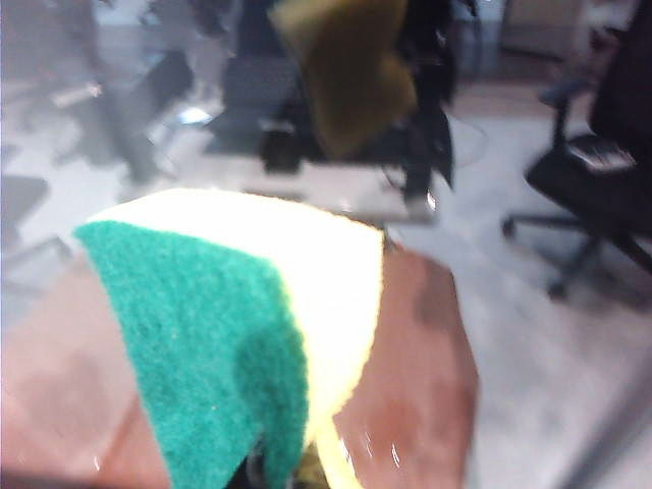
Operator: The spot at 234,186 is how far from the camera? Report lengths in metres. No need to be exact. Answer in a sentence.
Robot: That's 1.0 m.
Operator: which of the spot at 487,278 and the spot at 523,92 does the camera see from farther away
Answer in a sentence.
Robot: My answer is the spot at 523,92.
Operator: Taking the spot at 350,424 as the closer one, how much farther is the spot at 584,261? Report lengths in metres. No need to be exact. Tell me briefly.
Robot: Just about 1.1 m.
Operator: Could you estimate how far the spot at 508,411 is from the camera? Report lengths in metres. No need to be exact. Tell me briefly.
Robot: Around 1.4 m.
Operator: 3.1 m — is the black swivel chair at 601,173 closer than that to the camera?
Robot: yes
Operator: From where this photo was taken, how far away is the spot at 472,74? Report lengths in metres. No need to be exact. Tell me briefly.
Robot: Roughly 3.4 m.
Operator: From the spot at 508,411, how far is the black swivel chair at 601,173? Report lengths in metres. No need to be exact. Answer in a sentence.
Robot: It comes to 0.8 m.
